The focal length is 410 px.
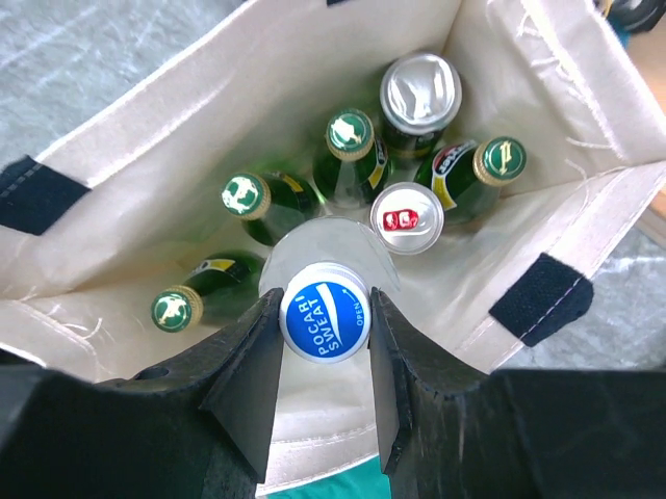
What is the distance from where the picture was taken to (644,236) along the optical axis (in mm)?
413

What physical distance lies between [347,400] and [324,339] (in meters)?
0.116

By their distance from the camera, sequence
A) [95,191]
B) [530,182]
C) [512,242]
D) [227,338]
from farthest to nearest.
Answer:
[530,182] → [512,242] → [95,191] → [227,338]

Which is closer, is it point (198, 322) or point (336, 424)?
point (336, 424)

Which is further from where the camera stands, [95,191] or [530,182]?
[530,182]

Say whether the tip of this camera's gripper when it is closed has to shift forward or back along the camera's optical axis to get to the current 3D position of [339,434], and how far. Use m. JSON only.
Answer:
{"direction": "forward", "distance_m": 0.049}

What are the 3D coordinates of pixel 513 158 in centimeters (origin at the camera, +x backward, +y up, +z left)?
(-23.2, 5.1, -9.8)

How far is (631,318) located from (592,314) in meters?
0.039

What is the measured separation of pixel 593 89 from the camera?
0.179 metres

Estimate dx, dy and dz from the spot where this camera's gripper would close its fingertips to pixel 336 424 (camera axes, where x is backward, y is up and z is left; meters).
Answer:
(-0.058, -0.072, -0.003)

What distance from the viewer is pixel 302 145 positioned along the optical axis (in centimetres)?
35.9

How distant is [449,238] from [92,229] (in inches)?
11.07

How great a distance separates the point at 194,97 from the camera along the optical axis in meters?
0.189

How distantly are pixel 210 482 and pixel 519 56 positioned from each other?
9.15 inches

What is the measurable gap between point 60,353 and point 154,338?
0.225 feet

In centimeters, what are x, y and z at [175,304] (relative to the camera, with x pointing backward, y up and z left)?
(-24.1, -3.4, 9.8)

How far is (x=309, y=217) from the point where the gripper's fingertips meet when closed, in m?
0.194

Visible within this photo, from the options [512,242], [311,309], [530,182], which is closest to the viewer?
[311,309]

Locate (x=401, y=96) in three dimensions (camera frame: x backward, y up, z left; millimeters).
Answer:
(-271, 101, -40)

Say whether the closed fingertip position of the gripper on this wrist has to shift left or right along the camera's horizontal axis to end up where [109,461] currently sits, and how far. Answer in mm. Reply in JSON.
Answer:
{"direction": "left", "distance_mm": 21}

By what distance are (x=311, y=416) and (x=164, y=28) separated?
1.380 ft

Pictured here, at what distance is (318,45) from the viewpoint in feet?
0.711

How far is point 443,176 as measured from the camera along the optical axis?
29.7cm

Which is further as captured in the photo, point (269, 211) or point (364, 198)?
point (364, 198)

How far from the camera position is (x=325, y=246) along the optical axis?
0.160 metres

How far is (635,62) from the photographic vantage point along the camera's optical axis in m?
0.406

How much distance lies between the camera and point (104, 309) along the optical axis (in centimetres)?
23.8
